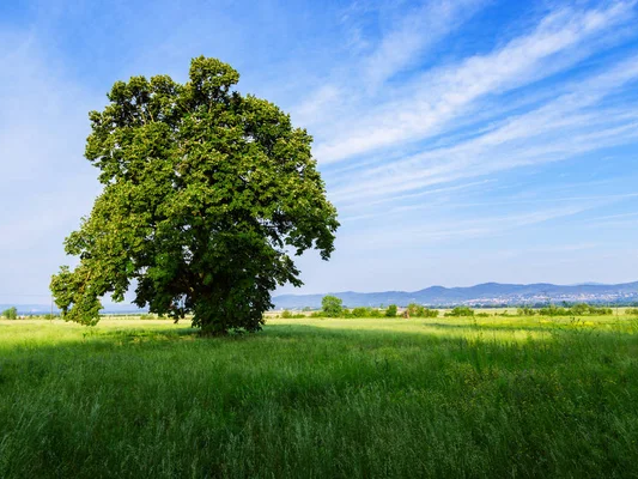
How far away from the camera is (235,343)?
63.1ft

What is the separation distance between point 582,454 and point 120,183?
910 inches

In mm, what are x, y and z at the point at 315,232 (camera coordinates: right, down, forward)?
(-231, -388, 22906)

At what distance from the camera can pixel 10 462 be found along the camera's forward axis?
4004 mm

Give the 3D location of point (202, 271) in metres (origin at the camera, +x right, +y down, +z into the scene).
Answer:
(-6.47, 1.76, 21.59)

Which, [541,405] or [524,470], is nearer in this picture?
[524,470]

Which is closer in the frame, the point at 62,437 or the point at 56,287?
the point at 62,437

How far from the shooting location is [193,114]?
22.4 metres

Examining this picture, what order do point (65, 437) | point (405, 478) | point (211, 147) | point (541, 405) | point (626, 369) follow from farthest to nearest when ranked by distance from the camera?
1. point (211, 147)
2. point (626, 369)
3. point (541, 405)
4. point (65, 437)
5. point (405, 478)

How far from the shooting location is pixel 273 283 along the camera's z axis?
24.9 meters

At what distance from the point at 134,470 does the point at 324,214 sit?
62.1 feet

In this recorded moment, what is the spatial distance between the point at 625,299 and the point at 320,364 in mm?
9158

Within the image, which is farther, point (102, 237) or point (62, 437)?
point (102, 237)

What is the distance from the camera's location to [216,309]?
71.3ft

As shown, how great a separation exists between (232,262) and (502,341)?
13230 millimetres

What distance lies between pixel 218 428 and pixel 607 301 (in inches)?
400

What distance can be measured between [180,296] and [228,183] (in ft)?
28.0

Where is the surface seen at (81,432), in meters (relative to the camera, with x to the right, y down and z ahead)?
(-3.18, 2.59, 5.18)

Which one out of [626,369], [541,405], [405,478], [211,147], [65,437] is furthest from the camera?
[211,147]

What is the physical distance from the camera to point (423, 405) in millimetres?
6310

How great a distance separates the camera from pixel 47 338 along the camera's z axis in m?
22.4

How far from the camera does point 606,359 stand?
9.93 meters

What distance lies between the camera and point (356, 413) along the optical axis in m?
5.95
